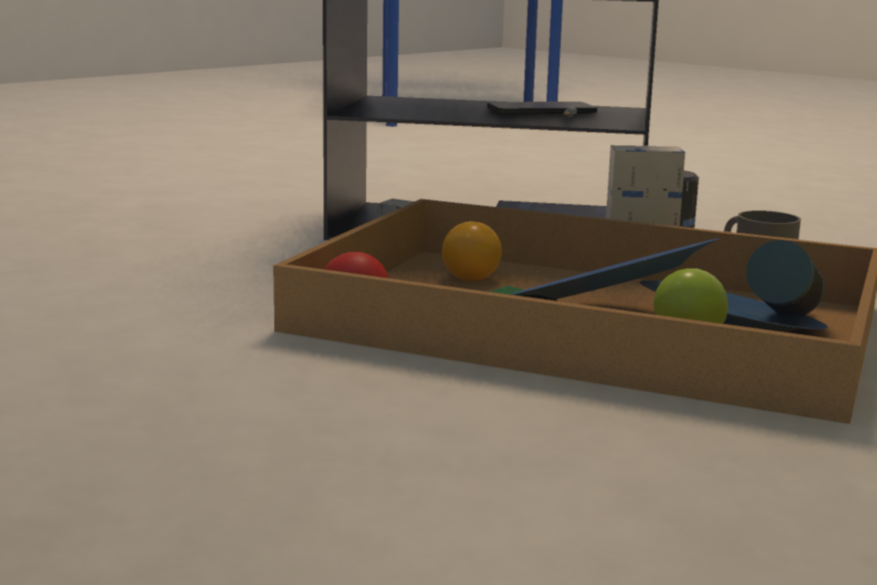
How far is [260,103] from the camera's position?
312.2 centimetres

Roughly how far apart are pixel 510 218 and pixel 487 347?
0.409 metres

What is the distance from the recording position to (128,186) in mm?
2036

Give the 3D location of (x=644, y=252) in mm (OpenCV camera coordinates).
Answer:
(264, -51, 1511)

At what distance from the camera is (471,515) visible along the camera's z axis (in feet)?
2.897

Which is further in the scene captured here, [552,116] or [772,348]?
[552,116]

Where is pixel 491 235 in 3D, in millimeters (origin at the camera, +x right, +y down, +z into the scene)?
(65, -71, 1465)

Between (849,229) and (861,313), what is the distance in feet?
2.423

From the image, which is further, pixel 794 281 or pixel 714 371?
pixel 794 281

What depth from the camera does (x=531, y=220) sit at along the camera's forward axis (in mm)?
1560

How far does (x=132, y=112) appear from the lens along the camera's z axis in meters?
2.900

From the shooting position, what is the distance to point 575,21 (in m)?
4.850

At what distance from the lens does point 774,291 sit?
4.098ft

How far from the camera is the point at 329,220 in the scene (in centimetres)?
169.7

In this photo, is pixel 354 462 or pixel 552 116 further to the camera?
pixel 552 116

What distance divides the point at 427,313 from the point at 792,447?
38.7cm

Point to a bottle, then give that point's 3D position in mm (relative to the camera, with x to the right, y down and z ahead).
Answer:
[785,278], at (366, -15, 1247)

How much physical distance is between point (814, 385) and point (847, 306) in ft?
1.260
